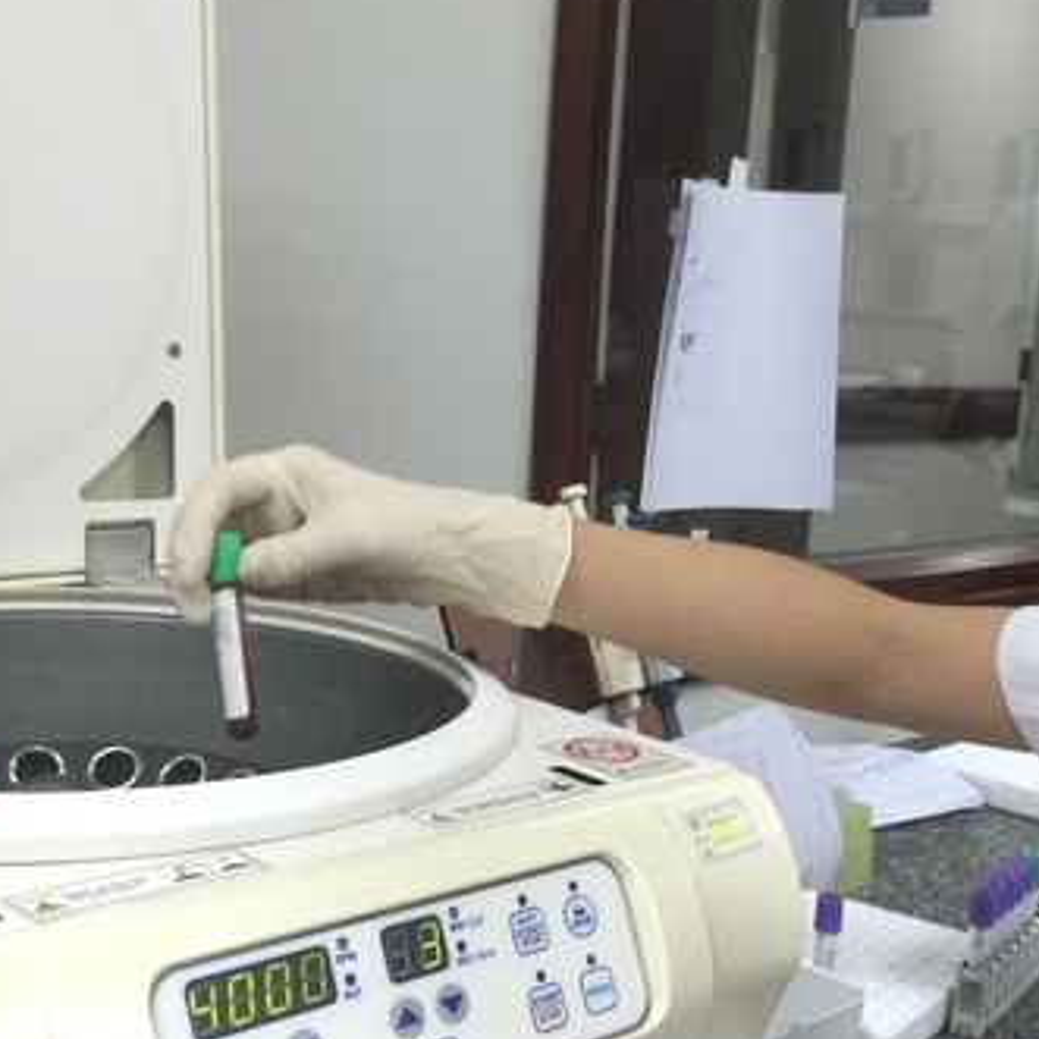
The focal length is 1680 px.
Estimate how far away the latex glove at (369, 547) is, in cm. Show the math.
Opposite edges: (171, 529), (570, 542)
Physical span ≈ 15.8 cm
Apparent span = √((570 − 171)² + (542 − 529)²) = 399 px
Distance from the camera = focal length × physical span / apparent span = 1680 × 15.8 / 399 = 66.5 cm
